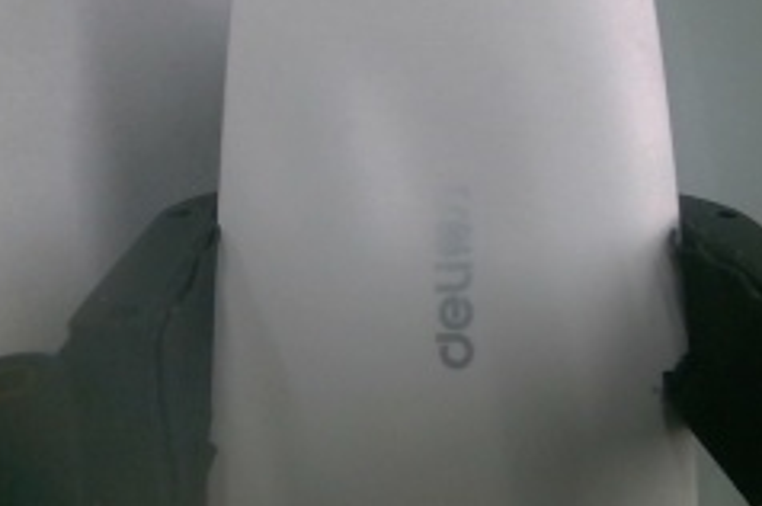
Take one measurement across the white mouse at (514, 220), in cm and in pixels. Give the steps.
Real span ≈ 5.2 cm
Opposite edges: (222, 220), (673, 220)
Span in the image = 673 - 222 = 451 px
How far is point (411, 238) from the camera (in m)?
0.077
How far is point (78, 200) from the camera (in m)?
0.113
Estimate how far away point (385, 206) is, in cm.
7.8
